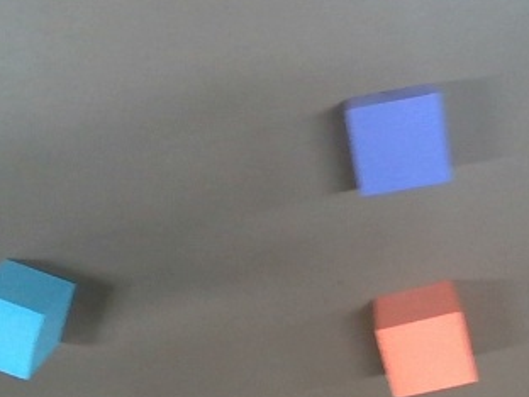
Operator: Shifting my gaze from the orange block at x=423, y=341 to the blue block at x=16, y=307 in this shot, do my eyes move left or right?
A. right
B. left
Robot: B. left
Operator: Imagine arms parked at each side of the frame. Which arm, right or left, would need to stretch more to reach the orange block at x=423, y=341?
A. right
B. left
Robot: B. left
